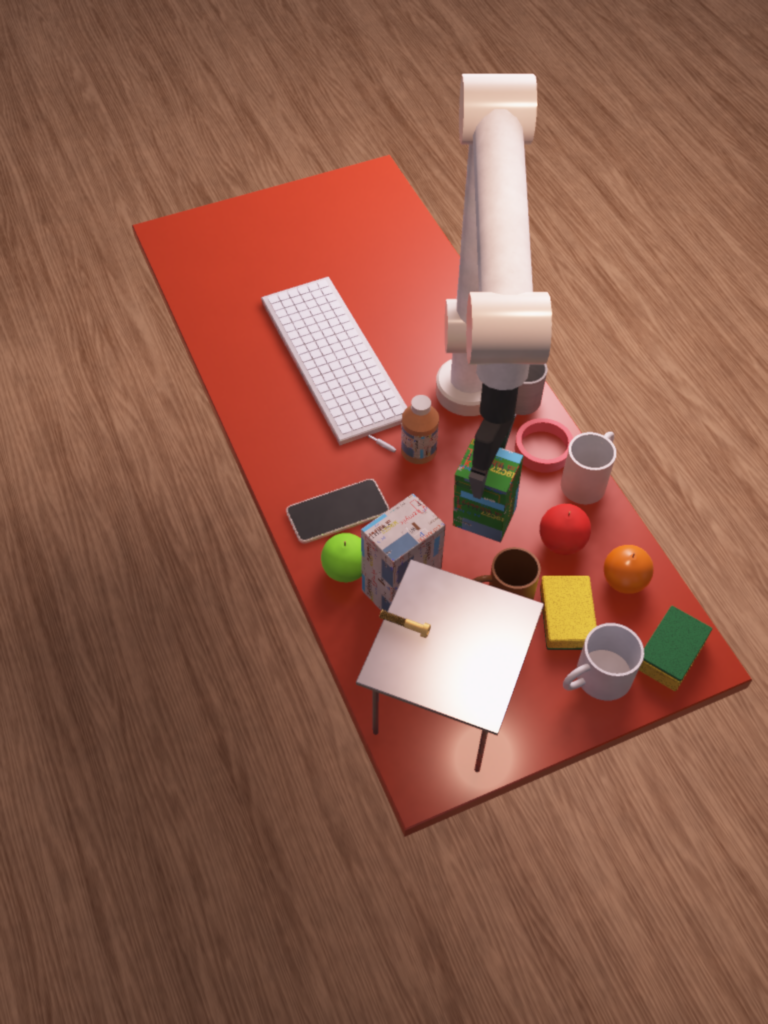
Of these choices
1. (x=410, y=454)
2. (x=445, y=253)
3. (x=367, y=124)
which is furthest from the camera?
(x=367, y=124)

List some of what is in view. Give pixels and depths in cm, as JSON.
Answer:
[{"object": "box", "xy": [493, 499], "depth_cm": 145.4}, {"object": "mug", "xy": [611, 657], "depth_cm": 152.8}]

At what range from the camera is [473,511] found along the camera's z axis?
4.920 ft

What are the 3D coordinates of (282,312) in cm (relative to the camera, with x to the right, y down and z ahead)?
(-17.8, -35.1, 189.4)

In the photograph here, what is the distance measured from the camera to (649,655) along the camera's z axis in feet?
4.897

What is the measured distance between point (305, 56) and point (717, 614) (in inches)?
95.74

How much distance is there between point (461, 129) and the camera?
1376 millimetres

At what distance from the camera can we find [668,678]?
4.879ft

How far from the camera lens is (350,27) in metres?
3.830

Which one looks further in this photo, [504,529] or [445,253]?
[445,253]

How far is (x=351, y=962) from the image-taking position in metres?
2.048

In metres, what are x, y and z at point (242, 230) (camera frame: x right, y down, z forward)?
(-0.268, -0.533, 2.040)

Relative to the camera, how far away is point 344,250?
79.14 inches

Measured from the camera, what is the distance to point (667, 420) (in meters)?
2.810

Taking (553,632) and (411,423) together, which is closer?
(553,632)

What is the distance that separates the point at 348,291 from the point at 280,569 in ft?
2.692

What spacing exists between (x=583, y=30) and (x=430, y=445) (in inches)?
107.96

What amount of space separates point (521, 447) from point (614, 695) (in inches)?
17.18
